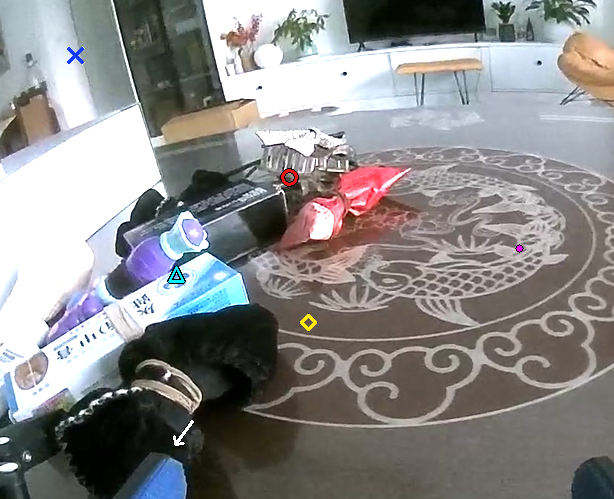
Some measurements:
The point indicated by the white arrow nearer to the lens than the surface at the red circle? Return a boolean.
True
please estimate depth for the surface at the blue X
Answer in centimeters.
383.5 cm.
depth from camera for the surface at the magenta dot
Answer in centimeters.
26.5 cm.
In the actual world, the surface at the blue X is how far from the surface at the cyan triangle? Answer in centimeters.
463.9 cm.
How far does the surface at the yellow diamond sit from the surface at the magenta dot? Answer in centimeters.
13.8 cm.
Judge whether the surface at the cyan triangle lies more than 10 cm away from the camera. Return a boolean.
True
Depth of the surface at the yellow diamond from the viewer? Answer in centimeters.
24.7 cm.
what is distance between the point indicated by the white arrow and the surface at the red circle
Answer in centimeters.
26.9 cm.
